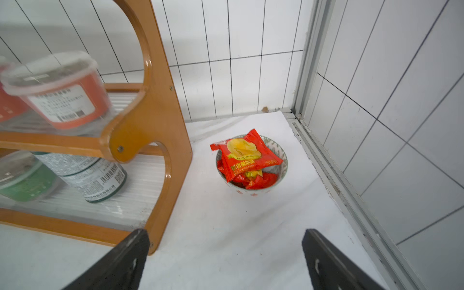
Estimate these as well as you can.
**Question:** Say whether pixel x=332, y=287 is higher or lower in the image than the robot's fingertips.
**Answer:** lower

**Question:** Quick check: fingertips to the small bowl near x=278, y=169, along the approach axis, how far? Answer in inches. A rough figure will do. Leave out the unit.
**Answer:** 7

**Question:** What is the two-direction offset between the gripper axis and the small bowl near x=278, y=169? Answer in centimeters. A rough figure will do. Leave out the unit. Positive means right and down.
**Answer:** (9, 7)

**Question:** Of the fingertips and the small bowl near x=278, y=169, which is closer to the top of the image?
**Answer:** the small bowl near x=278, y=169

